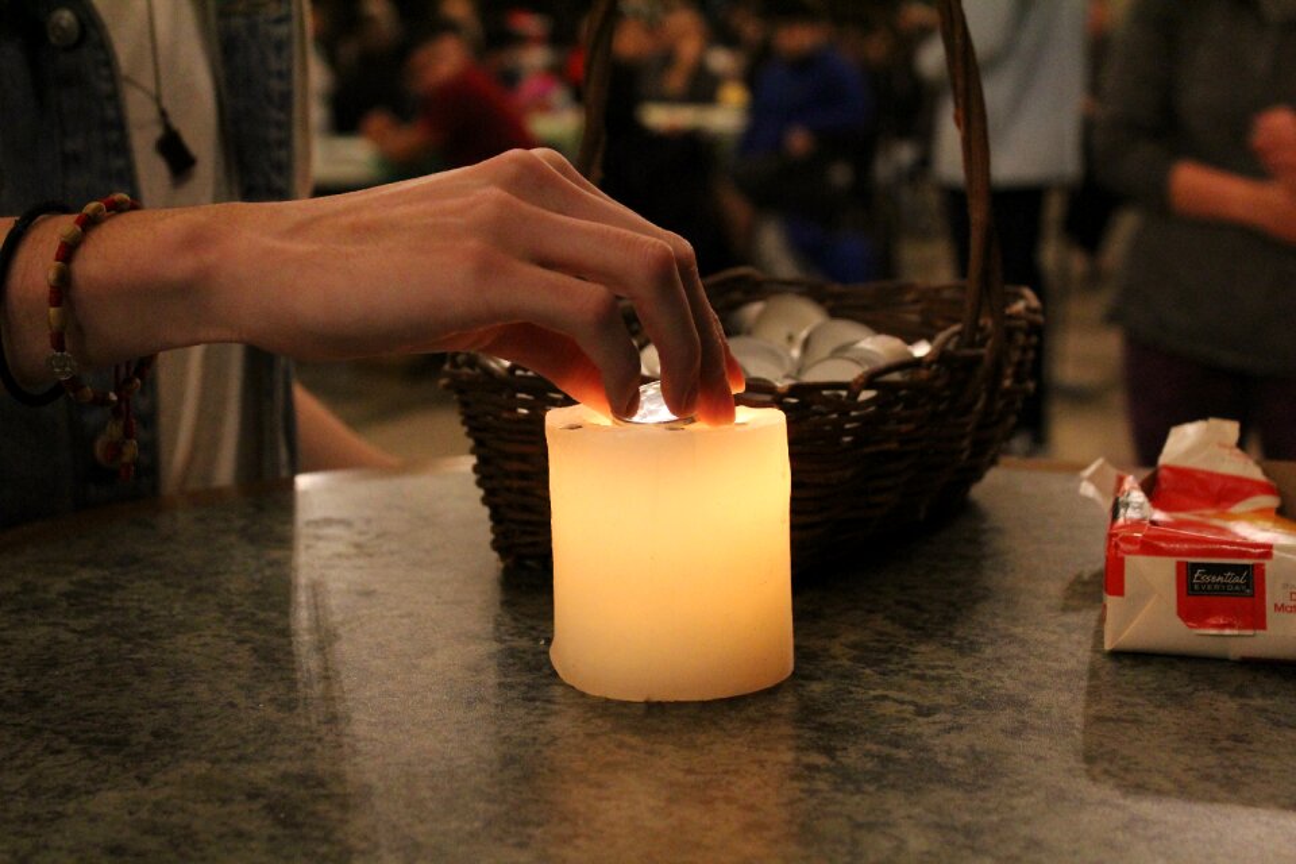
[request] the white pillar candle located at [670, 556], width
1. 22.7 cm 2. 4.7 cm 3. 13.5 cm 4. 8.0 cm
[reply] 4
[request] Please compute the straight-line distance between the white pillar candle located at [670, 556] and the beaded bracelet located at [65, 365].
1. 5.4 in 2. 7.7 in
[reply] 2
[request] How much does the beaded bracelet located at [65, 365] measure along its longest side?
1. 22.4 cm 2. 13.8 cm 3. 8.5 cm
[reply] 3
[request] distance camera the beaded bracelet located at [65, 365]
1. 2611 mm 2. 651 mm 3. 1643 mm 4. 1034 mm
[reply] 2
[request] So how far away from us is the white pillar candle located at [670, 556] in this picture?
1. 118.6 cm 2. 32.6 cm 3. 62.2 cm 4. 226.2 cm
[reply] 3
